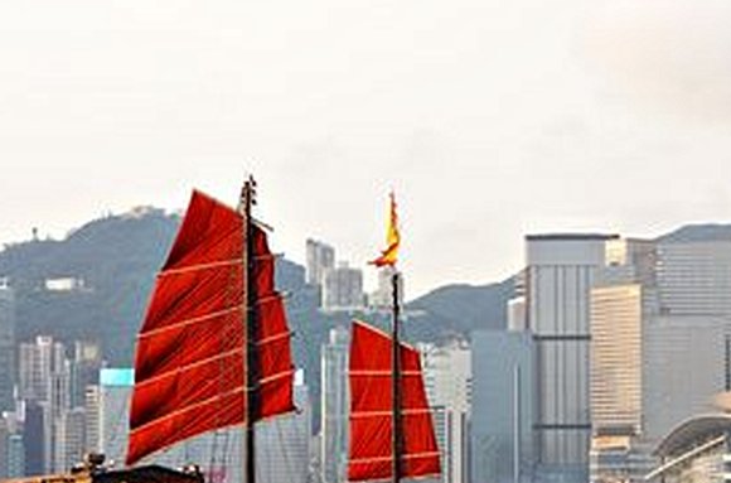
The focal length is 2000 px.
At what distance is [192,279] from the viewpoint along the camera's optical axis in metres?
63.6

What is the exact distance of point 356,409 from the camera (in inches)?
2417

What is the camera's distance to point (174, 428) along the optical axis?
64.1 m

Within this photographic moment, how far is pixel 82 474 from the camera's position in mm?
61601

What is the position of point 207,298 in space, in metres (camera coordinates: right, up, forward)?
(-5.00, -1.80, 63.80)

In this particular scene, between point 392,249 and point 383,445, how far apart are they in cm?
649

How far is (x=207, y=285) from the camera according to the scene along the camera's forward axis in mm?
63691

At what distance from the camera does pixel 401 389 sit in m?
60.7

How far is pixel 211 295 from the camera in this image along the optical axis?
63795 millimetres

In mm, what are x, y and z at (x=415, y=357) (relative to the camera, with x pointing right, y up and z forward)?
(1542, -3599, 62136)

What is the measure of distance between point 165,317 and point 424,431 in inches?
359

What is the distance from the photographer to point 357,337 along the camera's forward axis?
6324cm

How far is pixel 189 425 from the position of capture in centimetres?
6449

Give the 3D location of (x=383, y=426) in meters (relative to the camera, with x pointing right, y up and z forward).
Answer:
(0.55, -5.66, 61.13)
